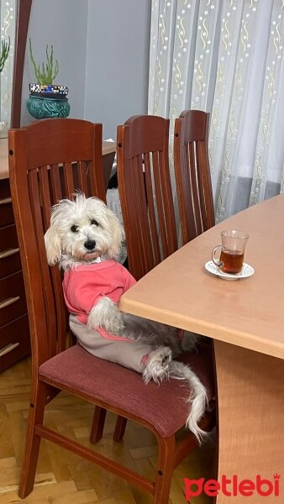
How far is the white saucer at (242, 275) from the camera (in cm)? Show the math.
Opposite edges: (204, 268), (254, 272)
Actual span: about 10.7 cm
Span in the image = sqrt((254 - 204)^2 + (272 - 268)^2) = 50 px
Focal length: about 530 px
Distance from the camera = focal length * actual span / span in the image = 530 * 10.7 / 50 = 113.4 cm
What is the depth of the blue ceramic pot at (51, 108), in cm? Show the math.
Opposite edges: (26, 106), (70, 110)
Actual span: about 20.7 cm
Span in the image = sqrt((70 - 26)^2 + (110 - 106)^2) = 44 px
Distance from the camera = focal length * actual span / span in the image = 530 * 20.7 / 44 = 249.3 cm
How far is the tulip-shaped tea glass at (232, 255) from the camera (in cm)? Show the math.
Opposite edges: (233, 230), (224, 273)
Actual span: about 9.5 cm
Span in the image = sqrt((233 - 224)^2 + (273 - 230)^2) = 44 px
Distance from the camera = focal length * actual span / span in the image = 530 * 9.5 / 44 = 114.4 cm
